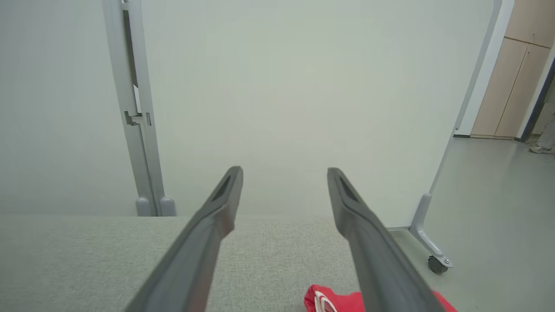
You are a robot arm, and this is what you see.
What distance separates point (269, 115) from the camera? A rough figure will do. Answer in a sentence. Point (269, 115) lies at roughly 62 centimetres from the camera.
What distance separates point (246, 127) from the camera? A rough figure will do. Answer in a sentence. Point (246, 127) lies at roughly 63 centimetres from the camera.
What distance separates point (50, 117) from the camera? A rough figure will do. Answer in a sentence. Point (50, 117) lies at roughly 54 centimetres from the camera.
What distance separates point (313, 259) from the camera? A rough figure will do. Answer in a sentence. Point (313, 259) lies at roughly 32 centimetres from the camera.
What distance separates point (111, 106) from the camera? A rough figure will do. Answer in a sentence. Point (111, 106) lies at roughly 56 centimetres from the camera.
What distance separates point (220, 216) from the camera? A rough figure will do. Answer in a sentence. Point (220, 216) lies at roughly 8 centimetres from the camera.
